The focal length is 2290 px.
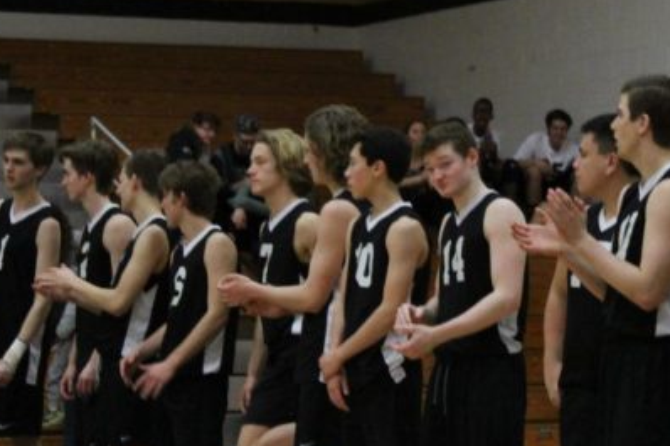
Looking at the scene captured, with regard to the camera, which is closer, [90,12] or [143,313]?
[143,313]

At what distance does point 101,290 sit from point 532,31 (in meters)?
12.3

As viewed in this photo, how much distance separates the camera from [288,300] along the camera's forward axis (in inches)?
348

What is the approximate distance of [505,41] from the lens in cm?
2213

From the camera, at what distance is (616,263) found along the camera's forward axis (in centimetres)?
692

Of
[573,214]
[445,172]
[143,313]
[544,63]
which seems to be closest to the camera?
[573,214]

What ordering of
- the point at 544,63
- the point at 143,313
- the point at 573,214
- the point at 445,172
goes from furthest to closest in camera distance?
the point at 544,63 → the point at 143,313 → the point at 445,172 → the point at 573,214

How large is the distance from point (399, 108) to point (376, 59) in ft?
5.33

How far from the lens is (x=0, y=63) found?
2225 centimetres

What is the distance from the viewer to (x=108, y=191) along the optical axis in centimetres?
1070

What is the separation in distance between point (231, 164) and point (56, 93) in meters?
3.52

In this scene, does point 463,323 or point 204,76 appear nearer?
point 463,323

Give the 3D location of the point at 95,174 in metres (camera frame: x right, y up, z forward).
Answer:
(-1.09, 0.22, 10.44)

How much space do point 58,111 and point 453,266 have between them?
45.0ft

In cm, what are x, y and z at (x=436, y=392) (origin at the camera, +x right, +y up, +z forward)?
(37, -62, 829)

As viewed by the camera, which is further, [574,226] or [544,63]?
[544,63]

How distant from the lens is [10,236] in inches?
427

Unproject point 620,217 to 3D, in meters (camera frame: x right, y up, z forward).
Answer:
(0.92, 0.02, 7.38)

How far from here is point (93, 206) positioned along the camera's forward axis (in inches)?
413

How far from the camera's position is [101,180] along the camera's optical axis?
34.3 feet

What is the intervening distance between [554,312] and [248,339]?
10734 mm

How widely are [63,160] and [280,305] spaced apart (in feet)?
6.81

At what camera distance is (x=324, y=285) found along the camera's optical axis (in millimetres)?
8859
